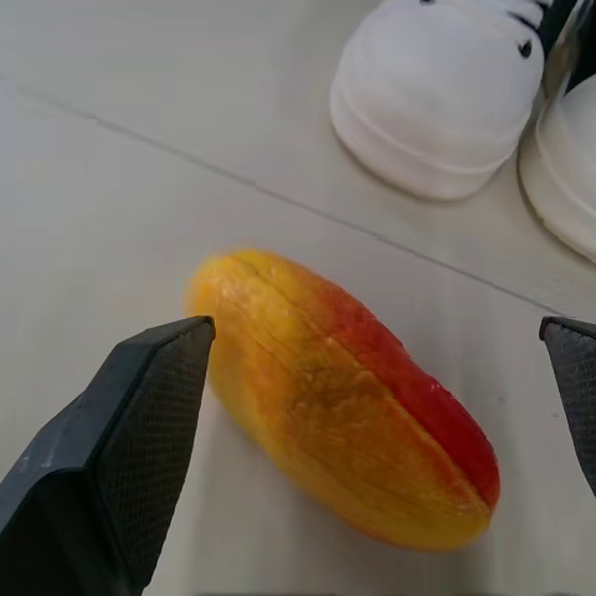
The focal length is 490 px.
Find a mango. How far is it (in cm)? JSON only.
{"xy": [340, 409], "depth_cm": 11.5}
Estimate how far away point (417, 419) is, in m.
0.113
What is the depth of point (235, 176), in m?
0.209
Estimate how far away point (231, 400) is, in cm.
13.3
